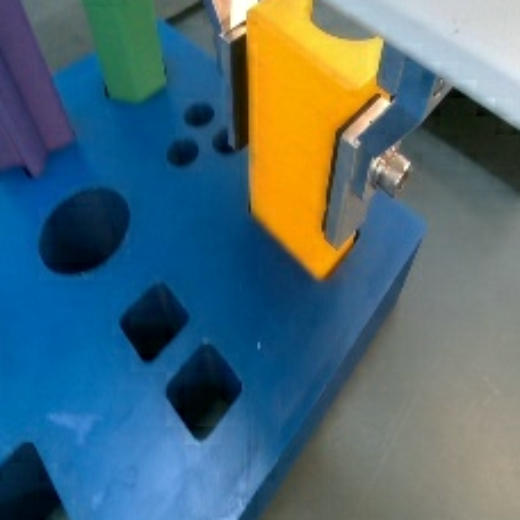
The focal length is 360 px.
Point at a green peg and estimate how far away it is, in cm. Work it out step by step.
Pixel: (119, 23)
Edge pixels: (91, 32), (157, 21)
Size in the image = √((157 − 91)² + (32 − 21)²) = 67 px
Actual size ≈ 3.6 cm
Depth = focal length × actual size / size in the image = 360 × 3.6 / 67 = 19.3 cm
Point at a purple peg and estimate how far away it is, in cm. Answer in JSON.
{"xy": [17, 78], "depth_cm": 16.2}
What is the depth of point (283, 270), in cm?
15.8
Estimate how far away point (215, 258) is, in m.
0.161
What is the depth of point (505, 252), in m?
0.227
